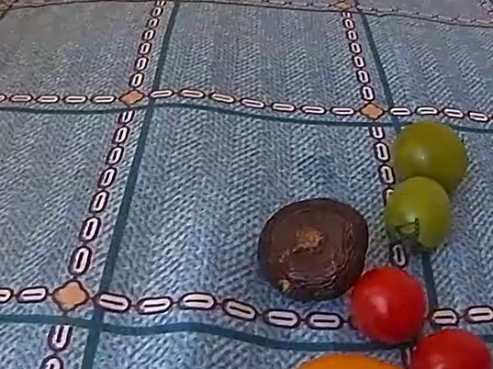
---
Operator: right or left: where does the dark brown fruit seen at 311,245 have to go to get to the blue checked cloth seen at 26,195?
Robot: left
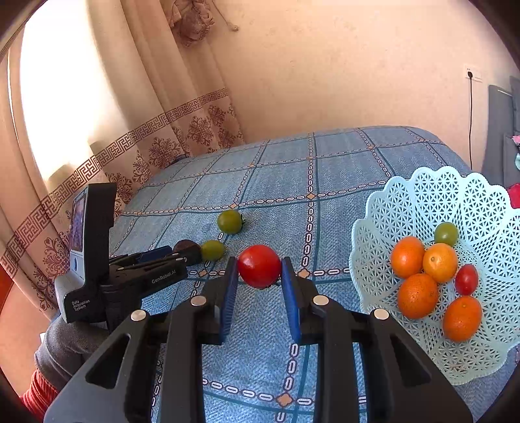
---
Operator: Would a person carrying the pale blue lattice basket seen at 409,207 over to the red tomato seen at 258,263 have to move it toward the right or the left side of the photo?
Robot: left
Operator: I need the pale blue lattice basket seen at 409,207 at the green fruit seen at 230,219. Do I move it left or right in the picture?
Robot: left
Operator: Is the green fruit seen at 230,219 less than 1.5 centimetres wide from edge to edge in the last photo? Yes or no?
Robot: no
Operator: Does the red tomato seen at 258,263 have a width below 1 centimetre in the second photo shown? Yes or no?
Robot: no
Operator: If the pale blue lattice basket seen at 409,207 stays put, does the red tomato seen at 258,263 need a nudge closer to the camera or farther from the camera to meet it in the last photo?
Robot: farther
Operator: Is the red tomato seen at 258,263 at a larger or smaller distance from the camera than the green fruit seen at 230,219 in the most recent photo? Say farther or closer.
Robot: closer
